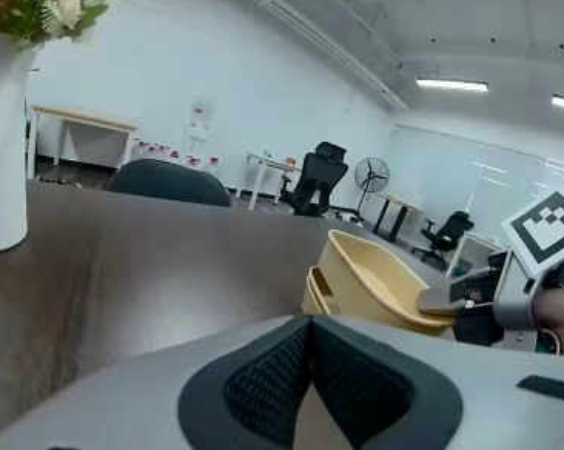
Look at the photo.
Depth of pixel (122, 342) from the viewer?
About 0.18 metres
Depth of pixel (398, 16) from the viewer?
About 2.54 metres
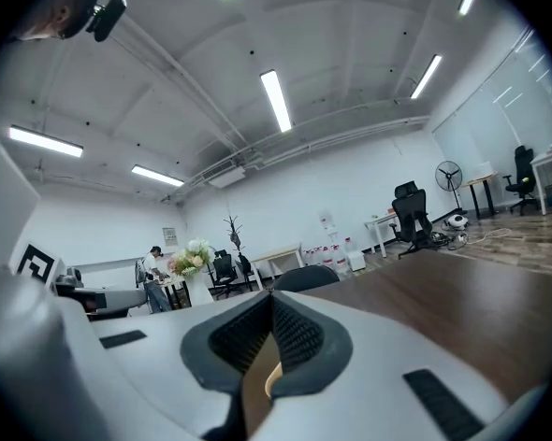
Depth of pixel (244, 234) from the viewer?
About 3.59 metres
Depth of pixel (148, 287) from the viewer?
About 1.90 metres
